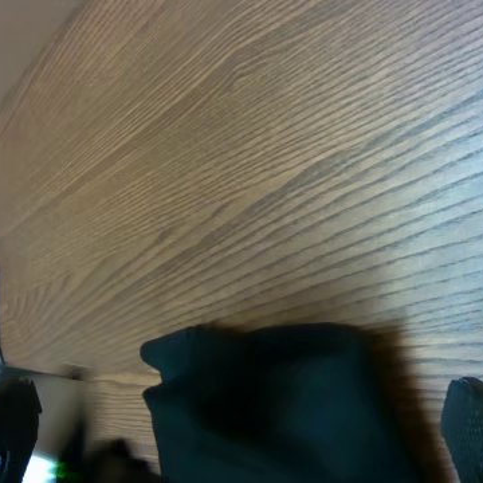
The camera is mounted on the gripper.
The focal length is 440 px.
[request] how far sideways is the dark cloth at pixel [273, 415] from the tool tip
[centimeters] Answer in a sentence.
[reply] To line the gripper up with the dark cloth at pixel [273, 415], it needs to move 2.0 centimeters to the right.
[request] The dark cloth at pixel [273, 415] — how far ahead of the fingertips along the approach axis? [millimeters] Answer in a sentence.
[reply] In the gripper's forward direction, the gap from the tips to the dark cloth at pixel [273, 415] measures 134 millimeters.
